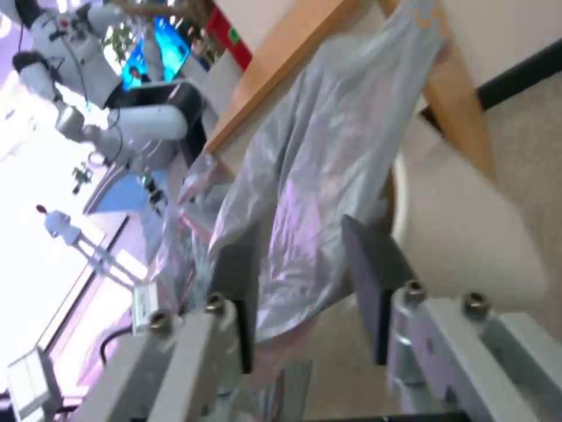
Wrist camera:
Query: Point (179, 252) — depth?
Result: 3.5 feet.
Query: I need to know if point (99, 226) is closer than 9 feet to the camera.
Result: No.
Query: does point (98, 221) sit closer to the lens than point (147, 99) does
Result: No.
